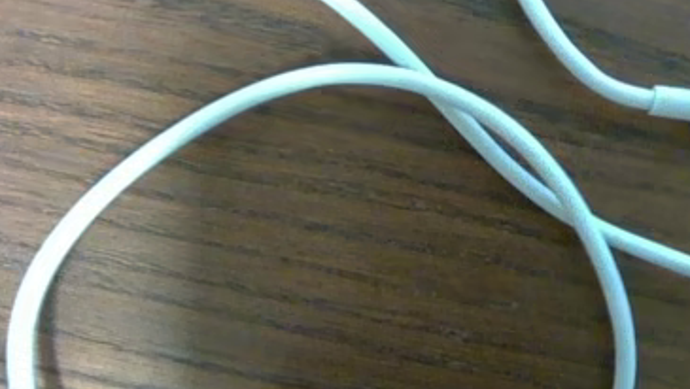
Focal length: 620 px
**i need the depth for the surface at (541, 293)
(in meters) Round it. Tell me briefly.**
I'd estimate 0.09 metres.

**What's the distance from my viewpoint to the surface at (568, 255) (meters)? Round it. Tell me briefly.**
Its depth is about 0.09 metres.

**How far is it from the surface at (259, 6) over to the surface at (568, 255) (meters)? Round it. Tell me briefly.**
Approximately 0.06 metres.

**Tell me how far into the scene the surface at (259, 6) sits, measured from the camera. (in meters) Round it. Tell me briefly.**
Roughly 0.10 metres from the viewpoint.

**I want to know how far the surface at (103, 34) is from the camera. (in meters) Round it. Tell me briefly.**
Roughly 0.11 metres.

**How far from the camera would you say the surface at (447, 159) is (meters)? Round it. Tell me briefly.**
The depth is 0.10 metres.

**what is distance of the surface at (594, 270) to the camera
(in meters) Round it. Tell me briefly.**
Looks like 0.09 metres.

